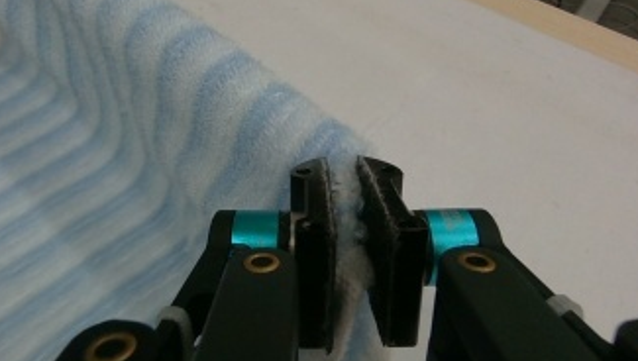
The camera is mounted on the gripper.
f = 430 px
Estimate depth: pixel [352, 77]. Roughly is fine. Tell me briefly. About 24 centimeters.
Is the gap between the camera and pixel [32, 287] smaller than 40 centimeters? yes
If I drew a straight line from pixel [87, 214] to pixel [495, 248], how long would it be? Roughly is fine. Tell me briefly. Straight line: 16 centimeters.
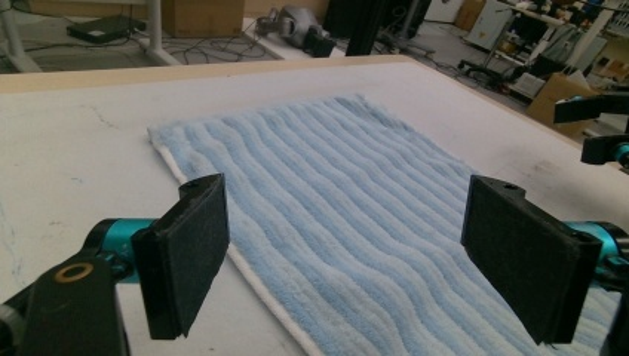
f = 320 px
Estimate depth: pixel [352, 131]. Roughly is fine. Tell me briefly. About 33 centimeters.
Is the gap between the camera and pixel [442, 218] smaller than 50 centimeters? yes
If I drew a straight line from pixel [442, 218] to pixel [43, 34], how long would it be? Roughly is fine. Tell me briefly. Straight line: 223 centimeters.
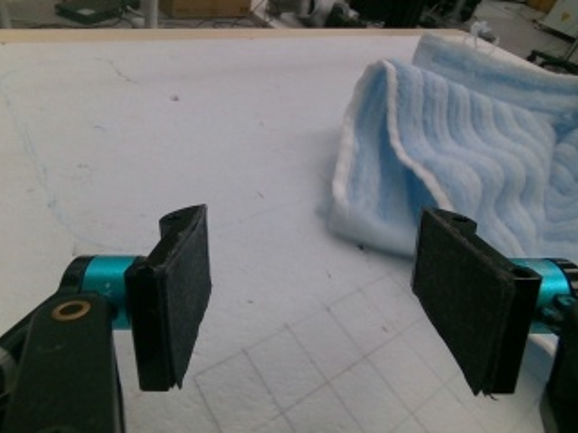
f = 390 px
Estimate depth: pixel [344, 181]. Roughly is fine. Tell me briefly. About 20 centimeters.
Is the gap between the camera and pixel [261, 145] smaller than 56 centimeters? yes
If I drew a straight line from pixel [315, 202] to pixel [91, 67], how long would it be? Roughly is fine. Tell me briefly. Straight line: 18 centimeters.
